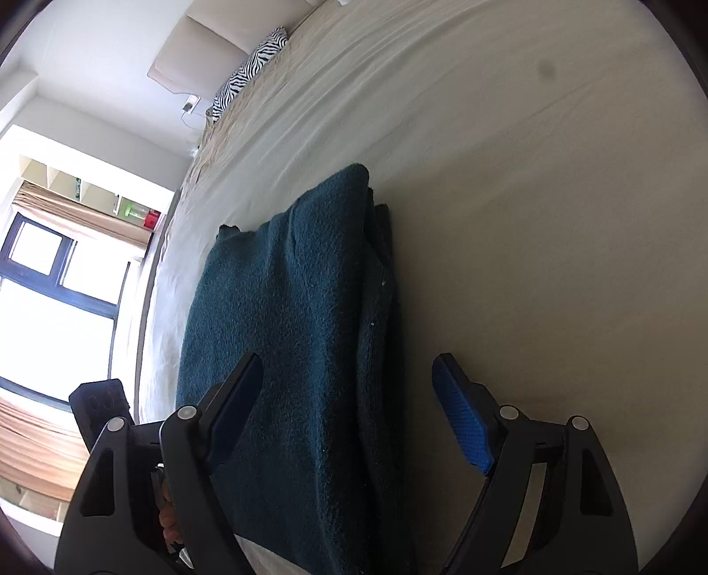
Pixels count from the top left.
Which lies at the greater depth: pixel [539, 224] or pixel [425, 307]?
Pixel [425, 307].
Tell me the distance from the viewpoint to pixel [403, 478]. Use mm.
126 mm.
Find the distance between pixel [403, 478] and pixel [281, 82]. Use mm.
811 mm.
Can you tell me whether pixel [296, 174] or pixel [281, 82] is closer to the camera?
Pixel [296, 174].
